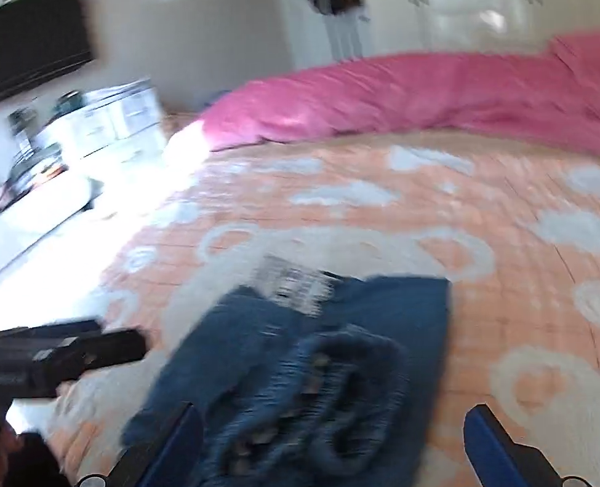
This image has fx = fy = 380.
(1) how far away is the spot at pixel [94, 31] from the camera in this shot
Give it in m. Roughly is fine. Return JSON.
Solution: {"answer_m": 1.7}
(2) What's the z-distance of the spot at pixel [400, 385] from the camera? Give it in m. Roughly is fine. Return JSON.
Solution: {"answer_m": 0.2}
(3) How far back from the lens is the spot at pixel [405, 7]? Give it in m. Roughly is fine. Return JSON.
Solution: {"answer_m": 2.3}
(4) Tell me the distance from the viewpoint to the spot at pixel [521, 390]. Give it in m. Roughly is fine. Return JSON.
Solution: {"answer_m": 0.2}
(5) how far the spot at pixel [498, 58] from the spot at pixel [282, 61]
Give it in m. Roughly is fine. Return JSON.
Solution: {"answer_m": 2.8}
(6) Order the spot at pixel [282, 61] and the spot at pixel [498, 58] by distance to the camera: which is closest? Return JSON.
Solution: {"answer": "spot at pixel [498, 58]"}
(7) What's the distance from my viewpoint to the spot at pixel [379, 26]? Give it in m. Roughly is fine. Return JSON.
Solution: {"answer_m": 2.4}
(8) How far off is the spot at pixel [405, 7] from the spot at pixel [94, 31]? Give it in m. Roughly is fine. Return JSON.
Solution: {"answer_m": 2.0}
